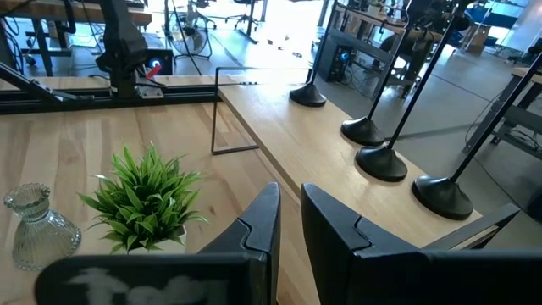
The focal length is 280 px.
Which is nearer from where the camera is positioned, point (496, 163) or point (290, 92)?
point (290, 92)

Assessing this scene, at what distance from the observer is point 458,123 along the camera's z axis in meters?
3.21

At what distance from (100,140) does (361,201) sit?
1.644 feet

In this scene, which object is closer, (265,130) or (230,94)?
(265,130)

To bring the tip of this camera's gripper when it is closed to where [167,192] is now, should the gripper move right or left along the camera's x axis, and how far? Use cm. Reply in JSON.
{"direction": "left", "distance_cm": 11.7}

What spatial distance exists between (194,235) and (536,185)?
308.9 centimetres

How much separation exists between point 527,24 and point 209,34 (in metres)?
4.73

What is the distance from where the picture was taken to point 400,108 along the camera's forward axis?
3.33 meters

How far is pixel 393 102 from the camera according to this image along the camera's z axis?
344.3 centimetres

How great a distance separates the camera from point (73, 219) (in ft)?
1.27

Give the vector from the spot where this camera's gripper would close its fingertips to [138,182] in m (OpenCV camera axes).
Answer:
(-0.145, 0.014, 0.171)

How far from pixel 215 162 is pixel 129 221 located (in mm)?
288

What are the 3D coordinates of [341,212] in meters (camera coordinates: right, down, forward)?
(0.021, 0.018, 0.079)

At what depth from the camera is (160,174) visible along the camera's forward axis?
0.952ft

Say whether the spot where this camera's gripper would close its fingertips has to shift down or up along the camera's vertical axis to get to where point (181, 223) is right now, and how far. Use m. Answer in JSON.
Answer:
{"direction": "down", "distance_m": 0.064}

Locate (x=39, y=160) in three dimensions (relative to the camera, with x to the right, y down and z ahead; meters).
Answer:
(-0.395, 0.017, 0.467)

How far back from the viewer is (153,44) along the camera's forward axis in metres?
2.17

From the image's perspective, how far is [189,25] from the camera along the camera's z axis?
3.42 metres

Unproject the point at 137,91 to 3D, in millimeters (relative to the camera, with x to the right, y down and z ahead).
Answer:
(-326, -146, 675)

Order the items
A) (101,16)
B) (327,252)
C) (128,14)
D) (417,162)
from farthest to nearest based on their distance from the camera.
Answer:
(417,162)
(101,16)
(128,14)
(327,252)

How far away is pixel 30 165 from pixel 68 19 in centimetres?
120.5

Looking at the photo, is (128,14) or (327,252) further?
(128,14)

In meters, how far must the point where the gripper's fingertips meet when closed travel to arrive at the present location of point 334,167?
0.25

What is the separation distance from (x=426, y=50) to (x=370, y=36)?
0.71 meters

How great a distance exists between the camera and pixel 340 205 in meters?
0.08

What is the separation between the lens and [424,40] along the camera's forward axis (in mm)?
3364

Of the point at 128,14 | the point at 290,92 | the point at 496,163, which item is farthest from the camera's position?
the point at 496,163
